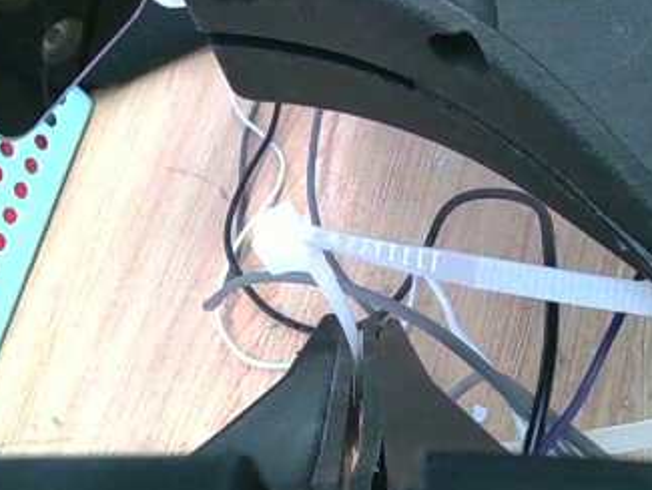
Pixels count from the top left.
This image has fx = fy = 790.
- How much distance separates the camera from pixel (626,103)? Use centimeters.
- 9.9 centimeters.
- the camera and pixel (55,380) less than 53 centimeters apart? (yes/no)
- Yes.
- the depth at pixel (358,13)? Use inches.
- 4.0 inches.
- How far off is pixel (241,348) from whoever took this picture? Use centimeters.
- 28.4 centimeters.
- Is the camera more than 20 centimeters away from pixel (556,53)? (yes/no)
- No.
